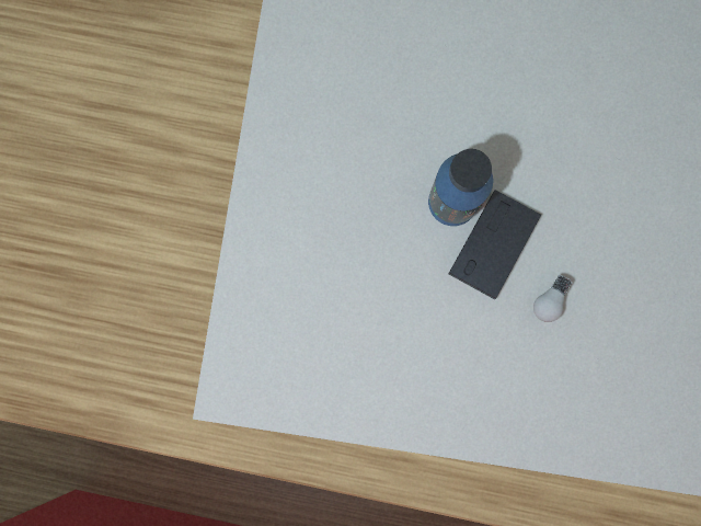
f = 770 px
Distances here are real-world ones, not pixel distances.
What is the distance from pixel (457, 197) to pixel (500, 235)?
about 98mm
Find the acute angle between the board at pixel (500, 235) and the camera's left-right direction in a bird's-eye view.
about 61°
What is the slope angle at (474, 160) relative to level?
about 0°
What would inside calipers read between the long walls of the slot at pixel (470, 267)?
about 7mm
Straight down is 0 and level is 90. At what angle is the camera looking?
about 7°
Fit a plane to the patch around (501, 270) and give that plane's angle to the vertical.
about 90°
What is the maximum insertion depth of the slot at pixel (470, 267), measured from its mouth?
about 6mm
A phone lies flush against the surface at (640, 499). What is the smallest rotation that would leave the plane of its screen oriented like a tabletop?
about 0°
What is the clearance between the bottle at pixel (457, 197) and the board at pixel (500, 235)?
about 5mm
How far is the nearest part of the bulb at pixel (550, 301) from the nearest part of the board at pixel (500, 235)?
about 30mm
